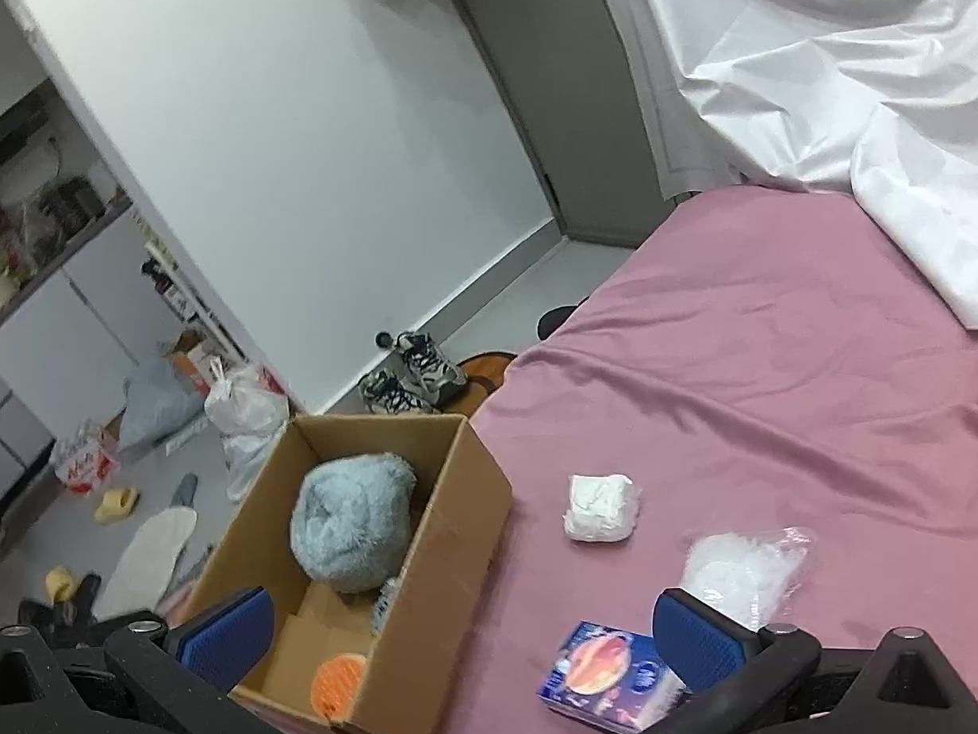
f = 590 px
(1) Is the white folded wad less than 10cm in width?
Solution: yes
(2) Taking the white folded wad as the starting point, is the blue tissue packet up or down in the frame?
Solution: down
